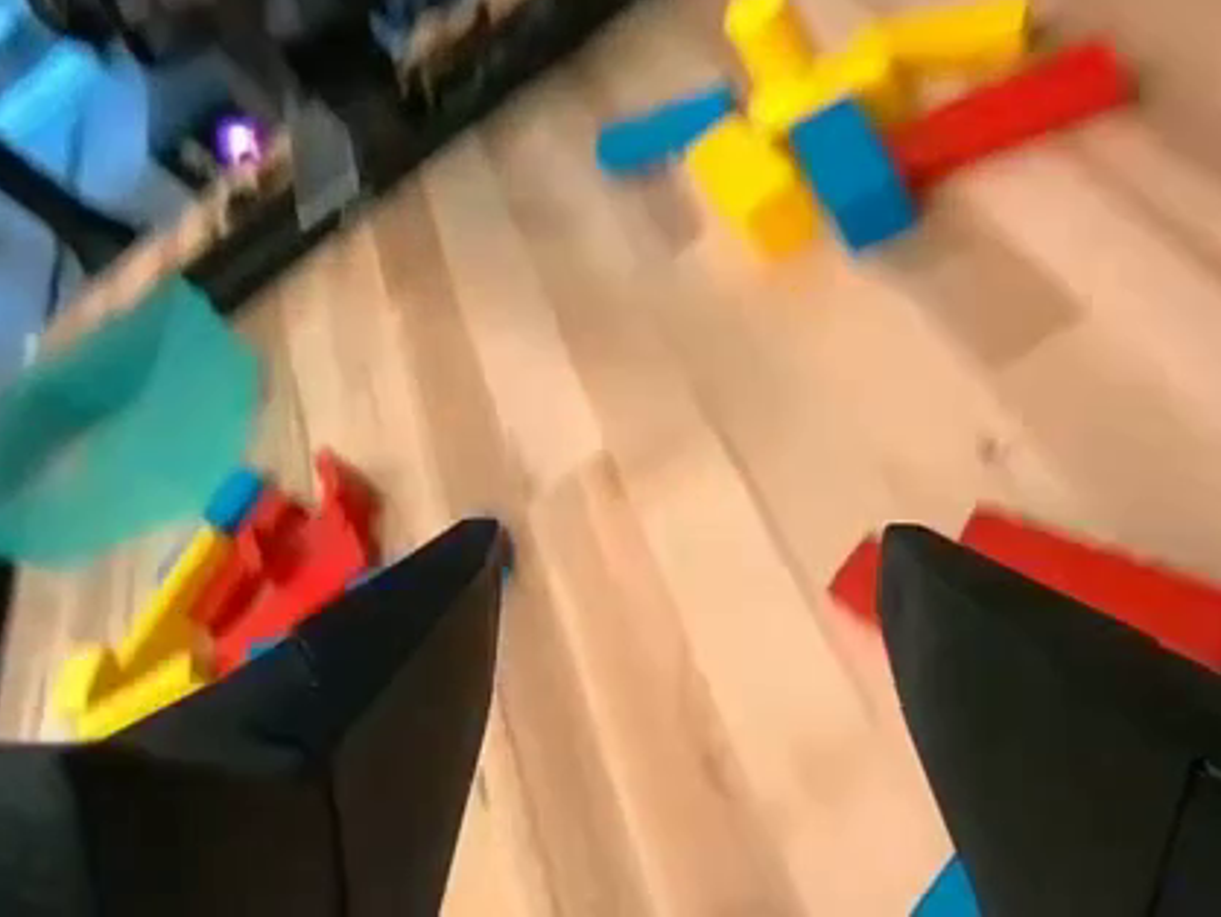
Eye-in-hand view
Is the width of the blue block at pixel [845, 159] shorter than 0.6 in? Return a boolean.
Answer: False
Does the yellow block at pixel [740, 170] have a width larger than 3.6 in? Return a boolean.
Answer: False
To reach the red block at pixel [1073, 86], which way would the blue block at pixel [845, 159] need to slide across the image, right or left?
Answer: Right
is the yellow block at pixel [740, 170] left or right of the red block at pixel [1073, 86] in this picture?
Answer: Left
